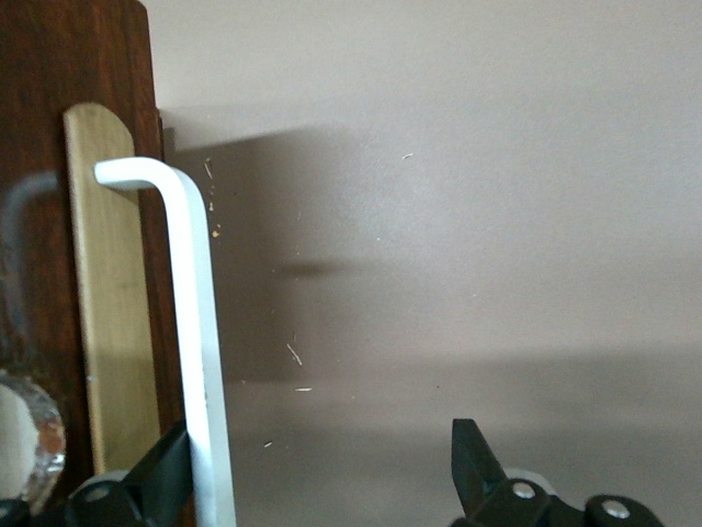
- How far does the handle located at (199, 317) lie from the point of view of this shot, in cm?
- Depth: 13.5 centimeters.
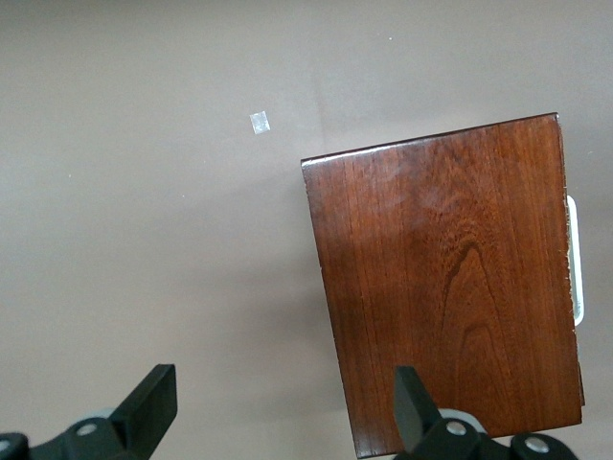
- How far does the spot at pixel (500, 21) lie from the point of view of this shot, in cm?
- Depth: 53.8 centimeters.
